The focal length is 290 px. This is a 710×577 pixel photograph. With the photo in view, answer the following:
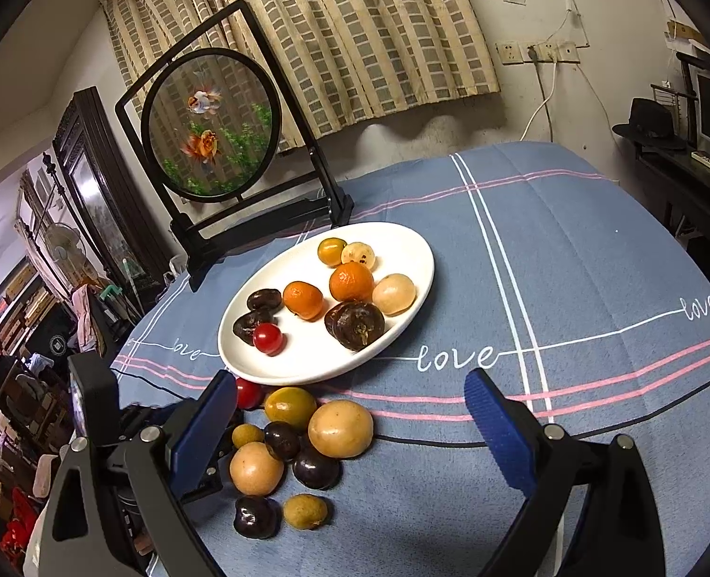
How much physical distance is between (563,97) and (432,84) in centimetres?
54.0

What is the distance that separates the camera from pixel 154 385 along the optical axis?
0.332m

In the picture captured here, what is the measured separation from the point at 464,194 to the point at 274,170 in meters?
0.975

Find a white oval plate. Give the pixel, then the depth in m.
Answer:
(408, 251), 0.323 m

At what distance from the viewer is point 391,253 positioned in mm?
345

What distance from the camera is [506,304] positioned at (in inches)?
8.91

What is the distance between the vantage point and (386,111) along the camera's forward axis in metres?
0.840

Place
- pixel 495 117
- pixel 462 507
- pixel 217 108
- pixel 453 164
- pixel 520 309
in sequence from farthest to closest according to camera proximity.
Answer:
pixel 495 117, pixel 453 164, pixel 217 108, pixel 520 309, pixel 462 507

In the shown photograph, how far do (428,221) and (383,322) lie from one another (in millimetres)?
196

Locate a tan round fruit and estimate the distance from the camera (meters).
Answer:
(340, 429), 0.175 meters

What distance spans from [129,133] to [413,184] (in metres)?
0.593

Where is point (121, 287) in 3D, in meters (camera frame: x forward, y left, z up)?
(1.506, 1.591, 0.012)

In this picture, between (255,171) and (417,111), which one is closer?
(255,171)

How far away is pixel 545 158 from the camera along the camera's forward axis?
38.2 centimetres

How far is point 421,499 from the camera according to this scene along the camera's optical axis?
0.142 m

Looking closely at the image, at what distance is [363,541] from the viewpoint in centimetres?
13.0

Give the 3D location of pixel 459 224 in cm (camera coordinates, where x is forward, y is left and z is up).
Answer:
(33.8, -13.0, 7.9)

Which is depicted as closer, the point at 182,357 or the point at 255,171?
the point at 182,357

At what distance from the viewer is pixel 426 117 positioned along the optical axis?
0.897m

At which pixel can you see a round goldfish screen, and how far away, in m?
[210, 125], 0.405 m
